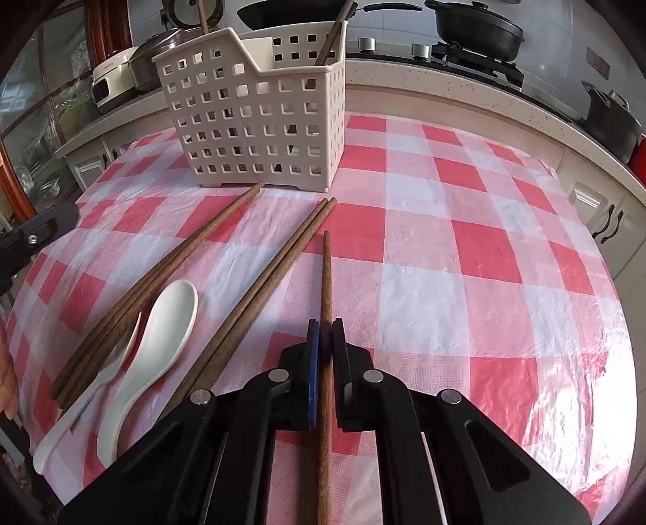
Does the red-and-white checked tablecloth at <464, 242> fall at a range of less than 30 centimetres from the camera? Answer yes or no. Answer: yes
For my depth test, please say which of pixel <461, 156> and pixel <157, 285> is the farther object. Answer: pixel <461, 156>
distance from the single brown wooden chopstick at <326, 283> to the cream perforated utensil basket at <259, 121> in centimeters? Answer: 13.2 centimetres
